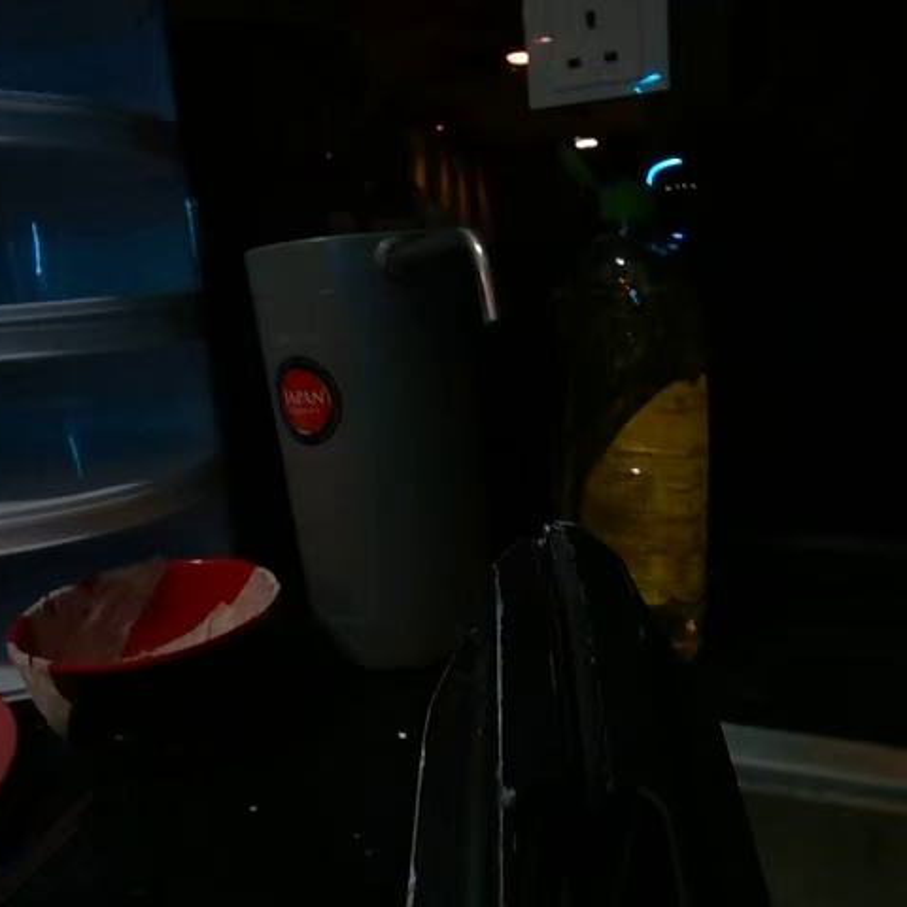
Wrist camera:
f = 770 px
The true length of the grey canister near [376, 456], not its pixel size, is 24.3cm.
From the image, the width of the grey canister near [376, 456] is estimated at 11.7cm.
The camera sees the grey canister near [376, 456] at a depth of 41.7cm.
